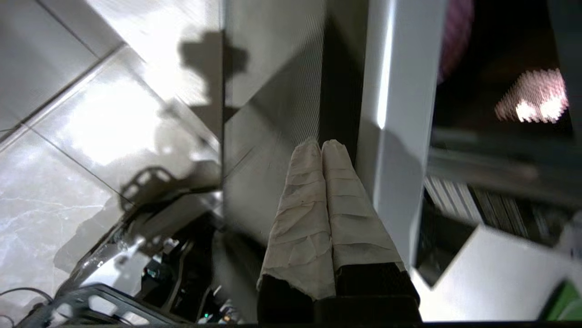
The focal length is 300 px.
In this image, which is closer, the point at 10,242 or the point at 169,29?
the point at 169,29

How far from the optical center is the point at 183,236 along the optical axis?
100.7 centimetres

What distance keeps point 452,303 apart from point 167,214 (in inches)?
33.58

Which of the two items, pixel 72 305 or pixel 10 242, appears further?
pixel 10 242

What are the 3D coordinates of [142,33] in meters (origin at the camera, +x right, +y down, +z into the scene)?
(-0.165, -0.148, 0.323)

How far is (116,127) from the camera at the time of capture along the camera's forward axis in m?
1.085

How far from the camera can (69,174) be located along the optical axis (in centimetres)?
106.2

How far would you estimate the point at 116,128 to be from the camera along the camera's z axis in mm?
1086

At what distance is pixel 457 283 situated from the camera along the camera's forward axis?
0.675 m

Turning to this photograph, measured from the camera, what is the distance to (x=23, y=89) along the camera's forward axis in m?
0.944

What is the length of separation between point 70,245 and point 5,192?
0.907 feet

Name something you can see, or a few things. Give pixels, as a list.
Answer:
- silver handle strip (396, 113)

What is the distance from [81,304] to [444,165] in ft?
1.621

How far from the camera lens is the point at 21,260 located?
105.8 cm

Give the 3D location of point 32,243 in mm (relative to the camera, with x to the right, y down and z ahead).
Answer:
(-945, 276, 1061)

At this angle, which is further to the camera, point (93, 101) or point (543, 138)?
point (93, 101)

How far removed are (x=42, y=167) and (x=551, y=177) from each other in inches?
53.23

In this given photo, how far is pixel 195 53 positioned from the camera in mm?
350
